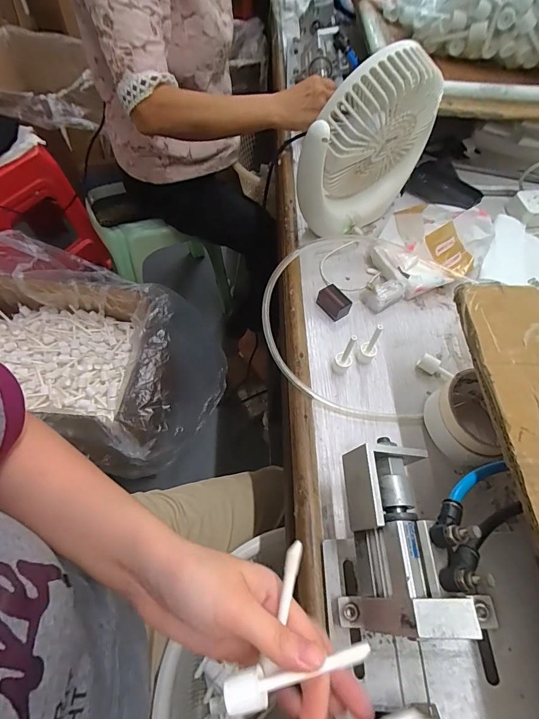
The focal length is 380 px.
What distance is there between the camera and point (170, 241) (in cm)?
94.5

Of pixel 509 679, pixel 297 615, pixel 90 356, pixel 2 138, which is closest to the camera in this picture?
pixel 297 615

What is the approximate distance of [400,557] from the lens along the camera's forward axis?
25.9 centimetres

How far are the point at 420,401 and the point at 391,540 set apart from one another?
0.19 metres

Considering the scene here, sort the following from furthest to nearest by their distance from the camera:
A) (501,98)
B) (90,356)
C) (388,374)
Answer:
(90,356) > (501,98) > (388,374)

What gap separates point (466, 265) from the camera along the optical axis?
0.49 m

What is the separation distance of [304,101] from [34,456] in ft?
1.97

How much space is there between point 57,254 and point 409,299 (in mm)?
808

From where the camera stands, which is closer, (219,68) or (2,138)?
(219,68)

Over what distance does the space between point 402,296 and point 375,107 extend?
218 millimetres

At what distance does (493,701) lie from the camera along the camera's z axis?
9.98 inches

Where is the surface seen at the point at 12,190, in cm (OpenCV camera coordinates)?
(-70.9, -46.4, 103.6)

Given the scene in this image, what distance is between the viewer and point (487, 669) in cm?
26.3

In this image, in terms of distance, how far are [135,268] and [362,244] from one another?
0.70m

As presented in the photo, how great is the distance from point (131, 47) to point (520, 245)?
2.063ft

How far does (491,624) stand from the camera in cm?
26.4

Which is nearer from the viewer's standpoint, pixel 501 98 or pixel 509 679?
pixel 509 679

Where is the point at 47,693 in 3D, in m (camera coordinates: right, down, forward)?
(-0.119, 0.180, 0.202)

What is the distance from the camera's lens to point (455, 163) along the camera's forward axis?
65.3 centimetres

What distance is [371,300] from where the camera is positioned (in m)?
0.47

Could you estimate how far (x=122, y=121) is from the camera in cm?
74.1

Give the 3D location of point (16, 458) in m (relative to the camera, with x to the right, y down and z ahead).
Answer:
(-0.190, 0.074, 0.282)

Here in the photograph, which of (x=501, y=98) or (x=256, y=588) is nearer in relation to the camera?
(x=256, y=588)
